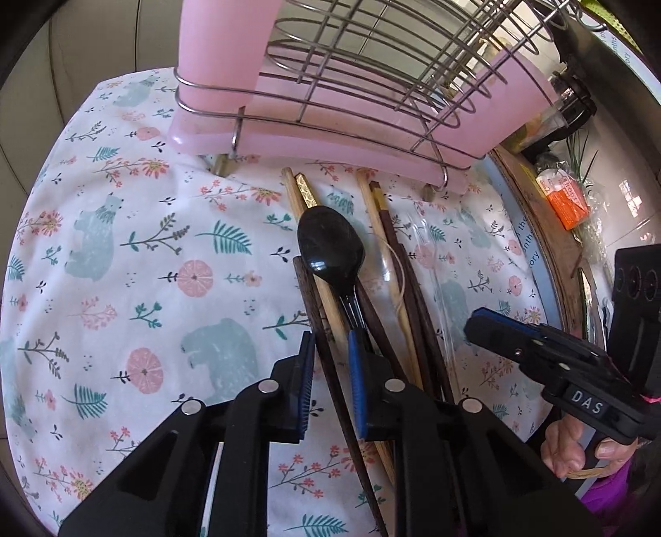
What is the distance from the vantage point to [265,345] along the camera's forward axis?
126 mm

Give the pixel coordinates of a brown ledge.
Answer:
[550, 231]

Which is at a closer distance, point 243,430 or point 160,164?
point 243,430

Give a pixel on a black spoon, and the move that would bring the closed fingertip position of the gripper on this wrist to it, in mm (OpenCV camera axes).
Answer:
(331, 248), offset (0, -48, 7)

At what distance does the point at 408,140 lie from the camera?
18.2 centimetres

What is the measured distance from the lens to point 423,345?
0.144 metres

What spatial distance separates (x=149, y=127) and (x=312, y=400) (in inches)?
9.04

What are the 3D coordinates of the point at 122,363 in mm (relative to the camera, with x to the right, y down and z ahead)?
(-105, 45, 90)

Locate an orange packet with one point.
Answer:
[566,198]

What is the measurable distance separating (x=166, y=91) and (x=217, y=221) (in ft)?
0.560

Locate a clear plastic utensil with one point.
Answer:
(430,264)

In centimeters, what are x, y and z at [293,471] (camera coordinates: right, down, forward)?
(-1.9, 10.2, 10.0)

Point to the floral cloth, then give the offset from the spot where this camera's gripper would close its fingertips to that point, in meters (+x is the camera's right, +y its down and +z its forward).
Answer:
(136,256), offset (-0.109, -0.044, -0.017)

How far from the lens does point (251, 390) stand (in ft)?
0.246

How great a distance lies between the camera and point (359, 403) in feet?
0.240

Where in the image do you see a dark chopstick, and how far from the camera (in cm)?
[326, 355], 13.1 cm

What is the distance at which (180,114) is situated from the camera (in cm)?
11.9

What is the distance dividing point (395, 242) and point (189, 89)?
17.1 cm

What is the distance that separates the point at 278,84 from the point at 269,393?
20.4 centimetres

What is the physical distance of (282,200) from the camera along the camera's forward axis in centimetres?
16.0

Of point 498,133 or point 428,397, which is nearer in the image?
point 428,397

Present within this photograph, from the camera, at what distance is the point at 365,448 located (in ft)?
0.383

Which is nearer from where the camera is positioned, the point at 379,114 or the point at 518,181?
the point at 379,114
